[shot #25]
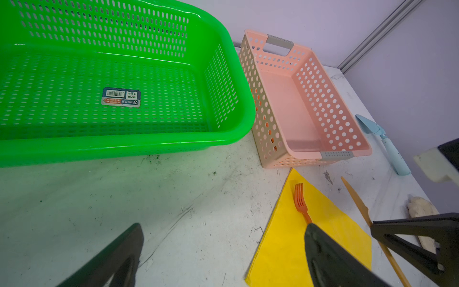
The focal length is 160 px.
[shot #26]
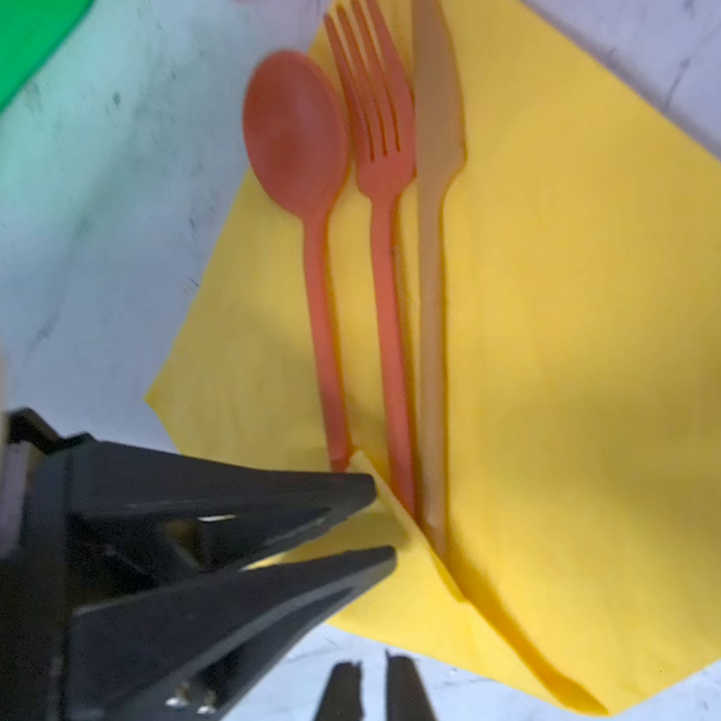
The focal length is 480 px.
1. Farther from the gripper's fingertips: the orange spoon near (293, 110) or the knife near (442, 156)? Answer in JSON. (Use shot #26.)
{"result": "orange spoon"}
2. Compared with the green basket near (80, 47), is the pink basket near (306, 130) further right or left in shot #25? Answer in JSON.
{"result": "right"}
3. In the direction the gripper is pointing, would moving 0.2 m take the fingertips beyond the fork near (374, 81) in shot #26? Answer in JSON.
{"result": true}
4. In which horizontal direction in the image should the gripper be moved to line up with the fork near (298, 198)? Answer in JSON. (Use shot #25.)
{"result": "right"}
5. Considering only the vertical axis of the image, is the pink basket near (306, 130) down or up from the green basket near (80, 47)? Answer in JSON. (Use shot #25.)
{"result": "down"}
